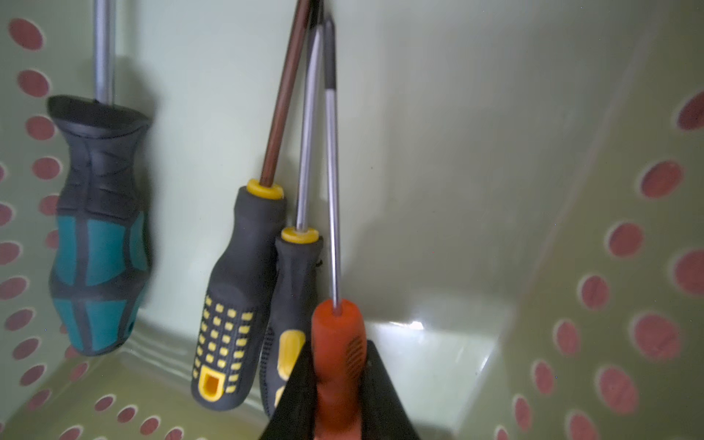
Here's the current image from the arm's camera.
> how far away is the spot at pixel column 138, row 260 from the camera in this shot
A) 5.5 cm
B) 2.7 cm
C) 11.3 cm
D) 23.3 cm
C)
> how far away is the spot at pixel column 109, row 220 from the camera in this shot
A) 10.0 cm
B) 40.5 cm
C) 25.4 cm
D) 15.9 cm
A)
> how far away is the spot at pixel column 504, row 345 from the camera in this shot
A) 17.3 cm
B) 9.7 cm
B)
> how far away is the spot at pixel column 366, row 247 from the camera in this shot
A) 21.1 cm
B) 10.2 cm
B)
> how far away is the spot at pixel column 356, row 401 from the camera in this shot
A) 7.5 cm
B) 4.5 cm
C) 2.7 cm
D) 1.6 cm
A)
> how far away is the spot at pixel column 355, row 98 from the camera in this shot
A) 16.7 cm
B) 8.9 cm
B)
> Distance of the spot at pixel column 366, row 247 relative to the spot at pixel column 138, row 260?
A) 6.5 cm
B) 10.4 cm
B)
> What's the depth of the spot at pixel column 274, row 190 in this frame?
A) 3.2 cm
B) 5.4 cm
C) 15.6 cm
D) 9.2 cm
D)
